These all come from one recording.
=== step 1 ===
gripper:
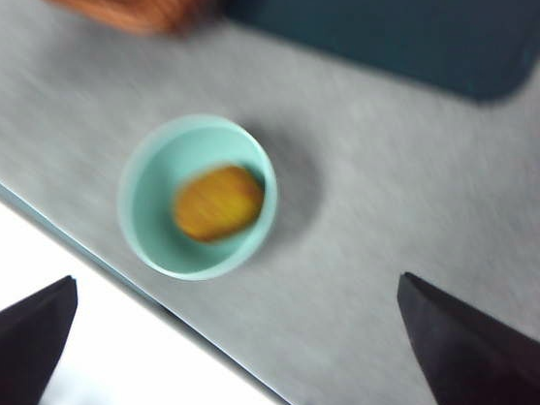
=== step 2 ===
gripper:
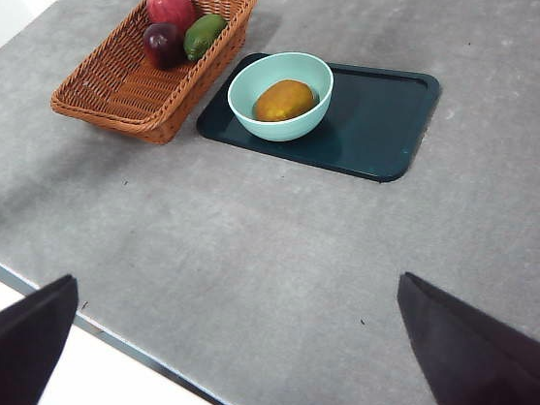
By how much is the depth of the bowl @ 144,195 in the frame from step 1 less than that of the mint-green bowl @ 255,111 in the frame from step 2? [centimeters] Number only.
17.7
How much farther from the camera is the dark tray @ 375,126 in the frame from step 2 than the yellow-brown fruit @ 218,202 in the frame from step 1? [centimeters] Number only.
17.8
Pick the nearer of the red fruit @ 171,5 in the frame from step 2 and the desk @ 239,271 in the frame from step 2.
desk
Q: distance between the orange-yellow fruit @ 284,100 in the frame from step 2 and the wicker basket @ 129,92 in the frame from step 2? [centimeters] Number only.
25.7
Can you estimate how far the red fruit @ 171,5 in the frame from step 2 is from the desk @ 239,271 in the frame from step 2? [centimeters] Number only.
41.6
